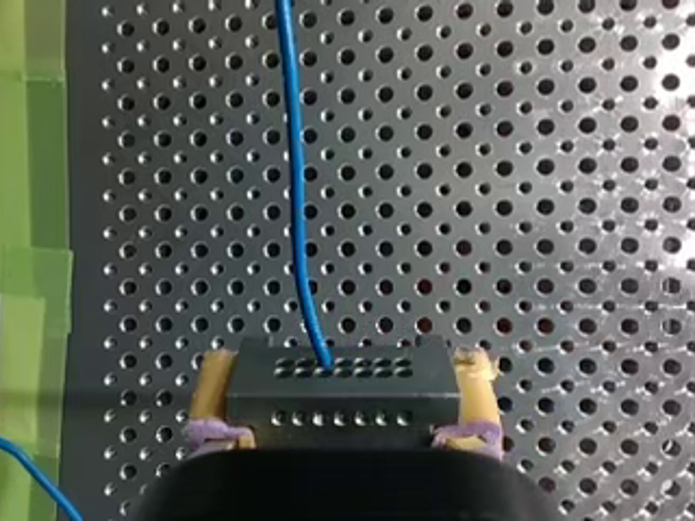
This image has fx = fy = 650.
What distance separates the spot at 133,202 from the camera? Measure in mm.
I'd estimate 347mm.

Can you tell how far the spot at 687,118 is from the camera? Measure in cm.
Looks like 32.2cm.

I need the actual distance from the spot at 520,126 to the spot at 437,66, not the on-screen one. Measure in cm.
Close to 5.1cm.

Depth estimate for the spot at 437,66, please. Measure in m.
I'd estimate 0.333m.

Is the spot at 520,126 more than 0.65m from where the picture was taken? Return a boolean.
False

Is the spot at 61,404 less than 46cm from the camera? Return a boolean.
True

